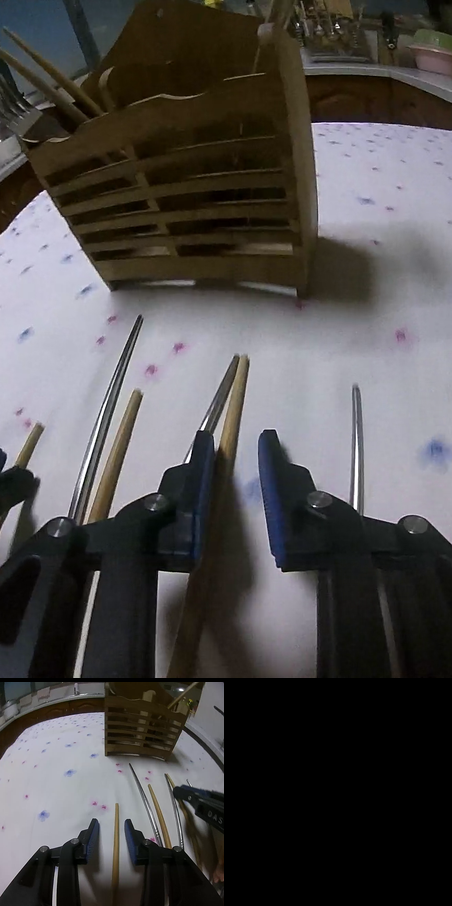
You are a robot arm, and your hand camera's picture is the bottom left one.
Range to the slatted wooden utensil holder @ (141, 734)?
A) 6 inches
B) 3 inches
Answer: A) 6 inches
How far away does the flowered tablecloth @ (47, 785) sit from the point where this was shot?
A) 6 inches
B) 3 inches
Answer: A) 6 inches
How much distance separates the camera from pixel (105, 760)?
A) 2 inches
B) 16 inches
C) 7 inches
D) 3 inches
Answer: C) 7 inches
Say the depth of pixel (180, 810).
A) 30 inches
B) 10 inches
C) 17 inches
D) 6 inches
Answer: D) 6 inches
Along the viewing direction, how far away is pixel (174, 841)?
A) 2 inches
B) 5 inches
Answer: B) 5 inches
